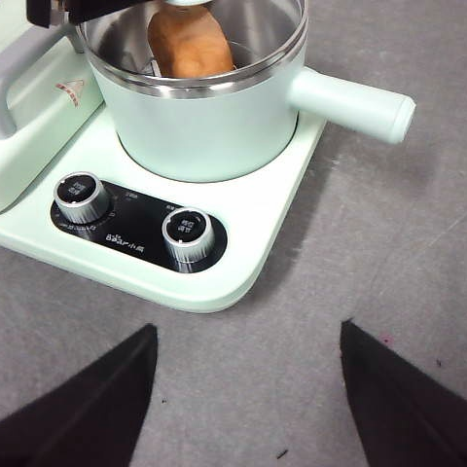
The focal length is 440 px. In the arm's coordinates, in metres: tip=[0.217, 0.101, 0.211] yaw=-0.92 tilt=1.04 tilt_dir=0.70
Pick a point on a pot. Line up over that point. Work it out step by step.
Pot: at (211, 128)
Spot straight below the gripper: below the picture
Error right in the picture ≈ -0.030 m
Error up in the picture ≈ 0.183 m
Picture right, in the arm's axes = (cos(yaw), sin(yaw)) = (cos(-0.92), sin(-0.92)) = (0.606, -0.796)
Picture up, in the arm's axes = (-sin(yaw), cos(yaw)) = (0.796, 0.606)
Move = error right × picture right + error up × picture up = -0.030 × (0.606, -0.796) + 0.183 × (0.796, 0.606) = (0.127, 0.135) m
Goal = tip + move = (0.217, 0.101) + (0.127, 0.135) = (0.344, 0.236) m
Distance to move = √(0.127² + 0.135²) = 0.185 m
Lined up before moving (within 0.02 m)? 0.185 ≥ 0.02, so no
